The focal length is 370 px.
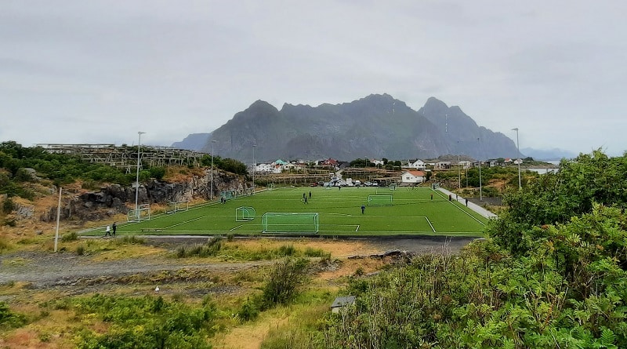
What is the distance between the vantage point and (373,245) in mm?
22172

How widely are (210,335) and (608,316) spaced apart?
28.7 ft

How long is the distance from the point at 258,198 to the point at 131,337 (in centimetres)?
4979

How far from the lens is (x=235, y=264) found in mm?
18656

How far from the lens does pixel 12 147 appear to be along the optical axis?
143 ft

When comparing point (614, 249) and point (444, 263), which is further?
point (444, 263)

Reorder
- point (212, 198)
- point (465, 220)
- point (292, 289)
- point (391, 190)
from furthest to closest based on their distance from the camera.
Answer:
point (391, 190) > point (212, 198) > point (465, 220) > point (292, 289)

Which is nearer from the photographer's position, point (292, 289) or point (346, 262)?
point (292, 289)

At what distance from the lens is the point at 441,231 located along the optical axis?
85.4ft

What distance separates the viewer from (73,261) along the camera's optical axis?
20188 mm

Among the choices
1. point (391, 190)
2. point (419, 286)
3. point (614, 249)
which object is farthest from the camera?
point (391, 190)

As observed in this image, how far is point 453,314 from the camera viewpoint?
500 centimetres

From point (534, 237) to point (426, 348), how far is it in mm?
3011

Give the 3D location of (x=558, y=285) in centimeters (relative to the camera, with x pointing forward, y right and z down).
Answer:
(429, 287, 131)

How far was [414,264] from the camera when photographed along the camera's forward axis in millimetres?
8828

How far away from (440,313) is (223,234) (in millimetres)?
23077

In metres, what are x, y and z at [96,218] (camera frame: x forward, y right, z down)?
(36.38, -21.55, 4.36)

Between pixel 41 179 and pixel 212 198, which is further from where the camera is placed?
pixel 212 198

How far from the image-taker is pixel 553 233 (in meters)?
4.66

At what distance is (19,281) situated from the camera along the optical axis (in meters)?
16.2

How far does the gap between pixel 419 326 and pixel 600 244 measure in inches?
99.2

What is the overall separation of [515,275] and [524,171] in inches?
2689

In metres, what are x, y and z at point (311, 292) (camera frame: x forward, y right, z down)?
(13.88, -0.07, 4.46)
